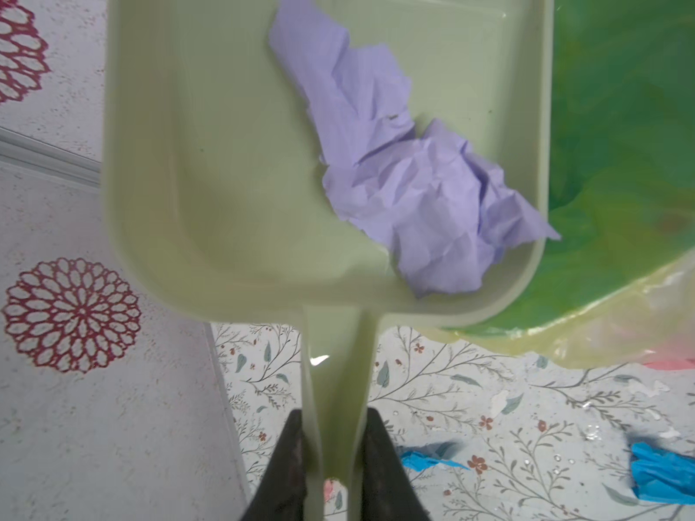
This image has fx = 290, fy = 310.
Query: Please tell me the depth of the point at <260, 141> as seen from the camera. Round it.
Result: Roughly 10cm from the viewpoint.
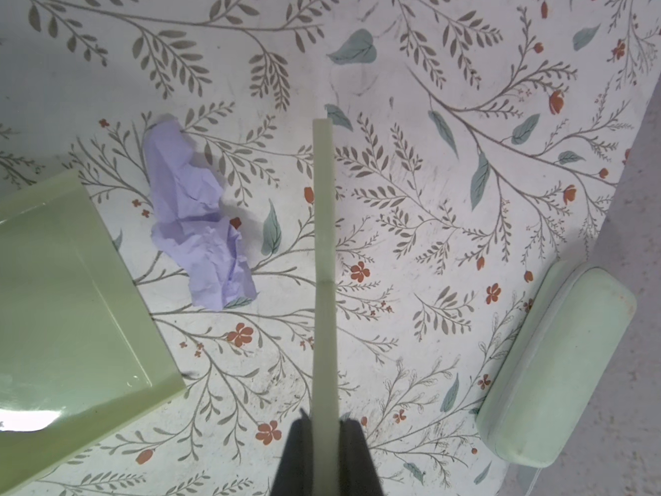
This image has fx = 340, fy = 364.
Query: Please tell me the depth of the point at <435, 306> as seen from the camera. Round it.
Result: Roughly 27cm from the viewpoint.
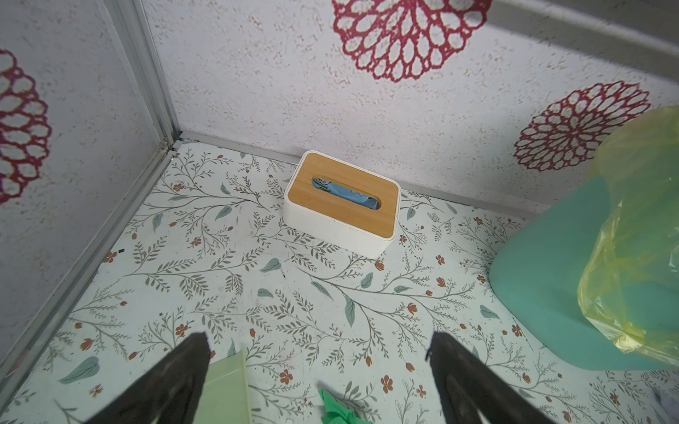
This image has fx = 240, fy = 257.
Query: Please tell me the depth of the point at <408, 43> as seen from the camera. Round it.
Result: Roughly 35cm from the viewpoint.
